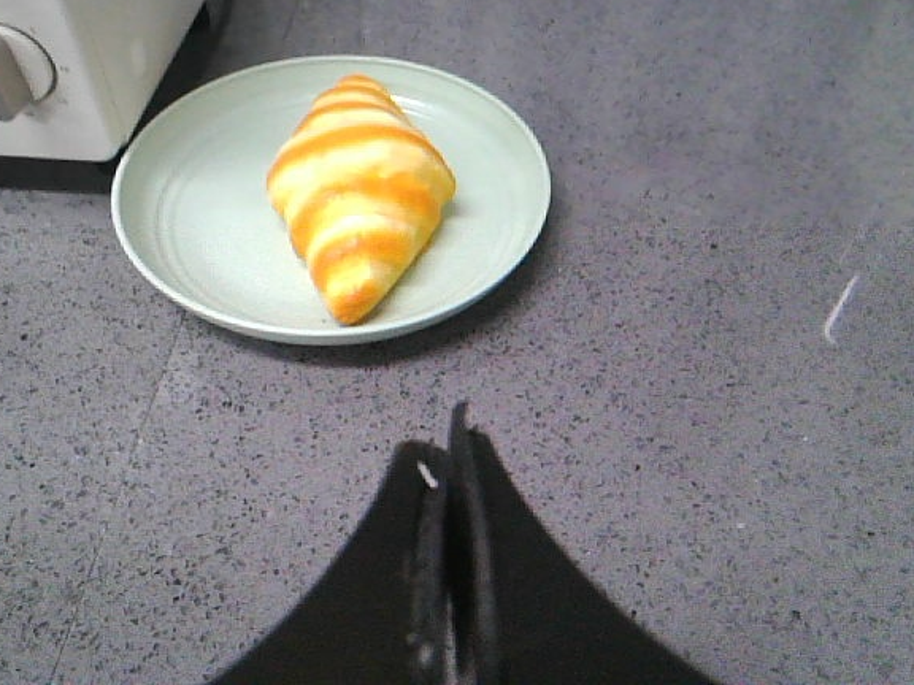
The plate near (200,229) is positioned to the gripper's left.
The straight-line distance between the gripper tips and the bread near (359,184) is 9 inches.
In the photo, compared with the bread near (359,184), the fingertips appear lower.
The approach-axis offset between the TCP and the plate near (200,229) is 10 inches.
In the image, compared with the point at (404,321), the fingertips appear lower.
